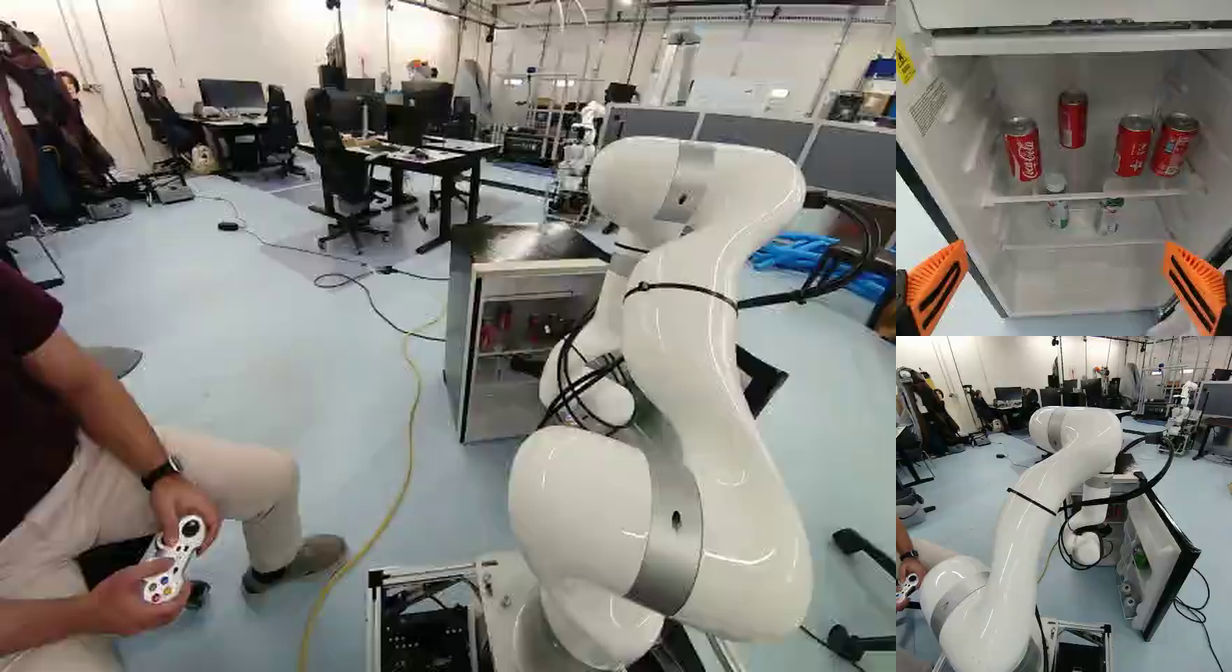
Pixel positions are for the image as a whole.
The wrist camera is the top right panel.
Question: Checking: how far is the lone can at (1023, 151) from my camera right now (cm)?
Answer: about 40.7 cm

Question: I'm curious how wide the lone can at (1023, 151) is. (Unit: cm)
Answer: about 5.5 cm

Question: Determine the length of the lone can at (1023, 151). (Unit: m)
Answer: about 0.111 m

